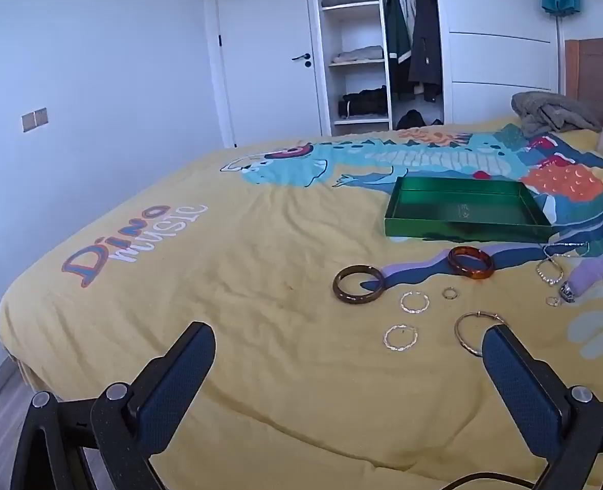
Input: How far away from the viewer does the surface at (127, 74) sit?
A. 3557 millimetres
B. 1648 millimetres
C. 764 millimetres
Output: B
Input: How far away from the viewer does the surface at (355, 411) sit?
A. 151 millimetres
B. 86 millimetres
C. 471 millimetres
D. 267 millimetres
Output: D
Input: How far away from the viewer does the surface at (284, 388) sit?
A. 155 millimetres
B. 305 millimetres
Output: B
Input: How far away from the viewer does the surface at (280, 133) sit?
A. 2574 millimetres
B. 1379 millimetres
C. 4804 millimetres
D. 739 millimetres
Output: A
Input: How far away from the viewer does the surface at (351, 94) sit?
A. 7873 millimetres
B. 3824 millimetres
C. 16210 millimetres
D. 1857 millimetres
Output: D
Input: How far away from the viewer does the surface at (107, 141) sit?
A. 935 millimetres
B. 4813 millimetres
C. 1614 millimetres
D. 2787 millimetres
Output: C
